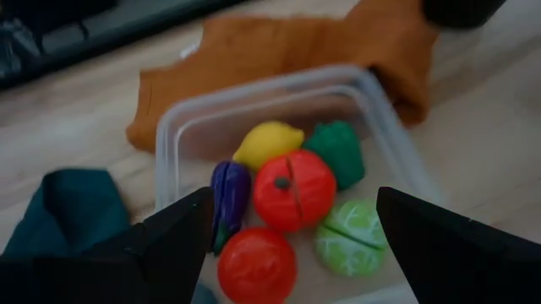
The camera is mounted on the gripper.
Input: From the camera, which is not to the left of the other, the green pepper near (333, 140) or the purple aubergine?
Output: the green pepper
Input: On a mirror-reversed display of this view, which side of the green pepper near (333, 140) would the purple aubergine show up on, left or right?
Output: right
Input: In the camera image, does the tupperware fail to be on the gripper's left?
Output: yes
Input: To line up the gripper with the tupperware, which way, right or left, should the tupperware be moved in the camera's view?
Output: left
